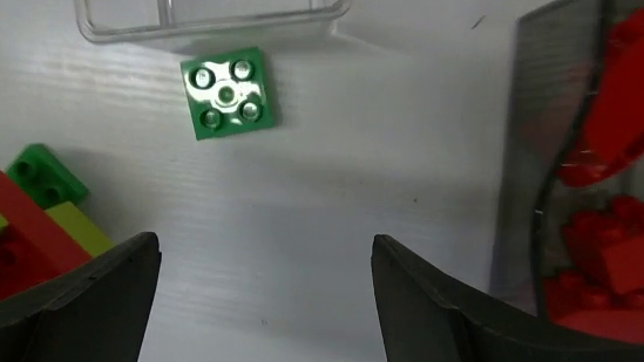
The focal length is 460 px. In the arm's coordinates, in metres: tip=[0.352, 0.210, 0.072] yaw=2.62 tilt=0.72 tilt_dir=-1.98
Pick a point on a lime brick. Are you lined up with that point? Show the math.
Lime brick: pixel (66, 212)
Going straight down, the gripper lands at: (281, 207)
Gap right in the picture ≈ -0.083 m
Gap up in the picture ≈ 0.002 m
Picture right, in the arm's axes = (cos(yaw), sin(yaw)) = (cos(2.62), sin(2.62)) = (-0.867, 0.498)
Picture up, in the arm's axes = (-sin(yaw), cos(yaw)) = (-0.498, -0.867)
Move = gap right * picture right + gap up * picture up = -0.083 * (-0.867, 0.498) + 0.002 * (-0.498, -0.867) = (0.071, -0.043) m
Target = tip + move = (0.352, 0.210) + (0.071, -0.043) = (0.423, 0.167) m
Distance to move = sqrt(0.071^2 + (-0.043)^2) = 0.083 m
Lined up (within 0.02 m)? 0.083 >= 0.02, so no
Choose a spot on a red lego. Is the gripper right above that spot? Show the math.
Red lego: pixel (582, 306)
Going straight down, the gripper lands at: (281, 207)
Gap right in the picture ≈ 0.119 m
Gap up in the picture ≈ -0.030 m
Picture right, in the arm's axes = (cos(yaw), sin(yaw)) = (cos(2.62), sin(2.62)) = (-0.867, 0.498)
Picture up, in the arm's axes = (-sin(yaw), cos(yaw)) = (-0.498, -0.867)
Move = gap right * picture right + gap up * picture up = 0.119 * (-0.867, 0.498) + (-0.030) * (-0.498, -0.867) = (-0.088, 0.085) m
Target = tip + move = (0.352, 0.210) + (-0.088, 0.085) = (0.264, 0.295) m
Distance to move = sqrt((-0.088)^2 + 0.085^2) = 0.122 m
Lined up (within 0.02 m)? 0.122 >= 0.02, so no
